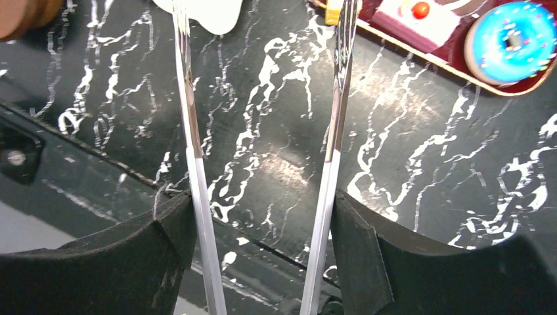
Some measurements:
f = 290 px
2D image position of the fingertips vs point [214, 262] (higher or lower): Higher
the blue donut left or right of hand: Right
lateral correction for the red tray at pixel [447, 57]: Right
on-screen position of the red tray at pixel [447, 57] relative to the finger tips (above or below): Above
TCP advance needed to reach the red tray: 17cm
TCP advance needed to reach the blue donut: 15cm
